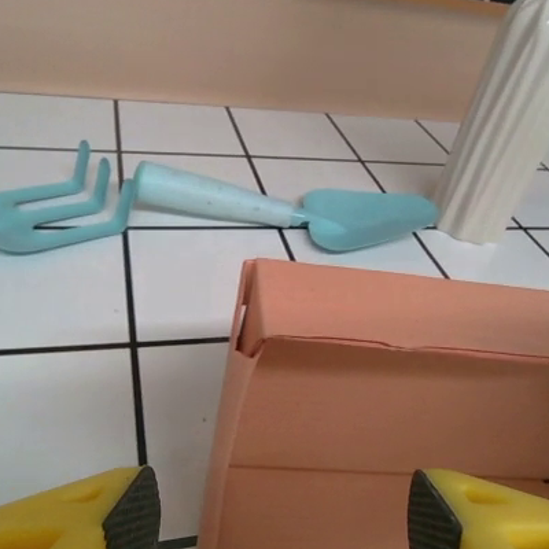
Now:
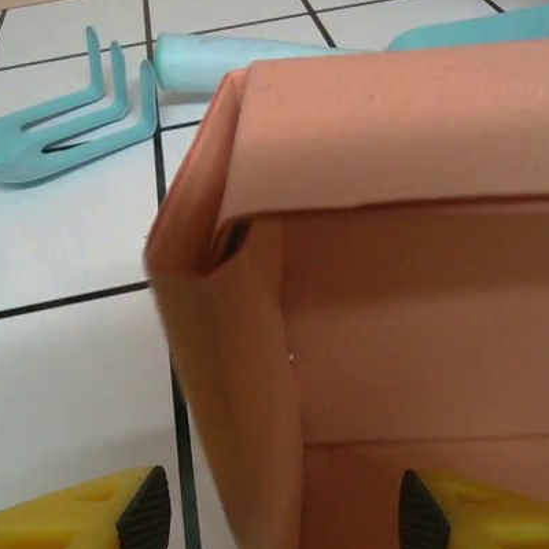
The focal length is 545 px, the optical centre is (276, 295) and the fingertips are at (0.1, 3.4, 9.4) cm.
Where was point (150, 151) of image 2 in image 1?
[119, 244]
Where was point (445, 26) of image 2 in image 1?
[342, 193]
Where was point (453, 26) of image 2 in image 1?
[348, 194]
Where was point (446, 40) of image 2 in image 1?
[341, 205]
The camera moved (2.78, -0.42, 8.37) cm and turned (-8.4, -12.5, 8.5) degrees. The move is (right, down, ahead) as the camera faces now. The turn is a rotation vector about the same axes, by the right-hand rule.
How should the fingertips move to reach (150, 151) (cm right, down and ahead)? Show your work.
Same point in image 1: (119, 244)
Lens distortion: small
Corrected for the turn = (119, 244) rotated by (8.4, 12.5, -8.5) degrees = (228, 180)
Shift in x = 228 − 150 = 78 px
Pixels from centre = 228 − 276 = -48 px
Depth = (focal length × move right − pixels from centre × move ahead) ÷ shift = (545 × 2.78 − (-48) × 8.37) ÷ 78 = (1515.1 − (-401.76)) ÷ 78 = 1916.86 ÷ 78 = 24.6 cm
Right of the camera = (x − centre x) × depth ÷ focal length = (150 − 276) × 24.6 ÷ 545 = -5.7 cm
Down from the camera = (y − centre y) × depth ÷ focal length = (151 − 295) × 24.6 ÷ 545 = -6.5 cm
From the fingertips = (right, down, depth) − fingertips = (-5.7, -6.5, 24.6) − (0.1, 3.4, 9.4) = (-5.8, -9.9, 15.2) cm
If I closed now, would that point be between the fingertips? no
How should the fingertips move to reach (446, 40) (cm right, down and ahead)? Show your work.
Same point in image 1: (341, 205)
Lens distortion: small
Corrected for the turn = (341, 205) rotated by (8.4, 12.5, -8.5) degrees = (450, 95)
Shift in y = 95 − 40 = 55 px
Pixels from centre = 95 − 295 = -200 px
Depth = (focal length × move down − pixels from centre × move ahead) ÷ shift = (545 × (-0.42) − (-200) × 8.37) ÷ 55 = (-228.9 − (-1674)) ÷ 55 = 1445.1 ÷ 55 = 26.3 cm
Right of the camera ≈ 8.3 cm
Down from the camera ≈ -12.4 cm
From the fingertips = (right, down, depth) − fingertips = (8.3, -12.4, 26.3) − (0.1, 3.4, 9.4) = (8.2, -15.8, 16.9) cm
If I closed now, would that point be between the fingertips? no
